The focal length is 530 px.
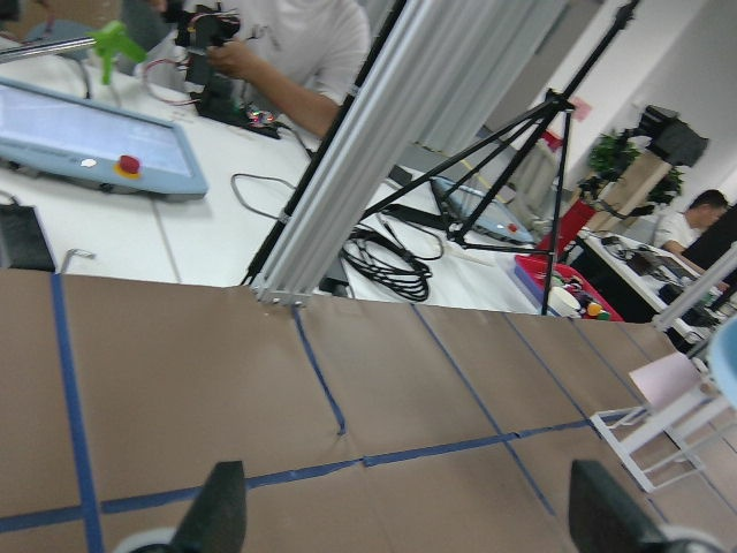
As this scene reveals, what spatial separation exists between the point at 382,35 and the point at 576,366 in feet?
2.375

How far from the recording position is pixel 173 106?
1078 millimetres

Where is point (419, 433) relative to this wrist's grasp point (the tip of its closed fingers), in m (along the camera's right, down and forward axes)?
(0.043, 0.120, 0.452)

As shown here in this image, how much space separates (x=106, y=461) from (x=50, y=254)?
0.286 meters

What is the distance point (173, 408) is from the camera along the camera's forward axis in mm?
463

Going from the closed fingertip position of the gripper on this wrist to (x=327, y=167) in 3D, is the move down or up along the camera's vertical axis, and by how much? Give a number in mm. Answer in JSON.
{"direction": "up", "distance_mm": 169}

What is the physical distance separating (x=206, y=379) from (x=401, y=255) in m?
0.655

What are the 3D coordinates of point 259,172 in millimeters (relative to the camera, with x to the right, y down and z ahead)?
(-222, -212, 1064)

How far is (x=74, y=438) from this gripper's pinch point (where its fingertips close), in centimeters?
34.0

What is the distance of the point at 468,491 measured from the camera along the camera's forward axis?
1.919 feet

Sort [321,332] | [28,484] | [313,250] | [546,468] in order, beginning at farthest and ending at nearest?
1. [546,468]
2. [321,332]
3. [313,250]
4. [28,484]

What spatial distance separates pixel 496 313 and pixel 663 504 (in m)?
0.384

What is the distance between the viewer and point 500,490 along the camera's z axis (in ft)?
2.022

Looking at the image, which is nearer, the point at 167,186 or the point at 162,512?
the point at 162,512

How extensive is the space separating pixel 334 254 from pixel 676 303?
1.162m

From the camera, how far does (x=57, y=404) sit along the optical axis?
410 mm

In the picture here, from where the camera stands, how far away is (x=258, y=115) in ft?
4.042

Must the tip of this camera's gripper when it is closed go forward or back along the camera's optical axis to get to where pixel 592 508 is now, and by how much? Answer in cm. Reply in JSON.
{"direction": "back", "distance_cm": 2.9}

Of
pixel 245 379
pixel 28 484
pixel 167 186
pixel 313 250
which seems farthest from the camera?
pixel 167 186

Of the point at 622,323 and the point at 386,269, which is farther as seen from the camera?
the point at 622,323

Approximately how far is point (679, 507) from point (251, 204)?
2.770 feet

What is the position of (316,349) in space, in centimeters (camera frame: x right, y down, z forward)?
(-6.4, 8.2, 62.2)

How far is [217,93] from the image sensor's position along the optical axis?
3.701 feet

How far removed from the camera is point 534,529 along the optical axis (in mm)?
598

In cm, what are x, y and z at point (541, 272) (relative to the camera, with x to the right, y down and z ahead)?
(45.7, -1.7, 143.3)

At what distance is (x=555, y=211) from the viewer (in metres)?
1.118

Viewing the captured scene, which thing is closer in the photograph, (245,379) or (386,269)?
(245,379)
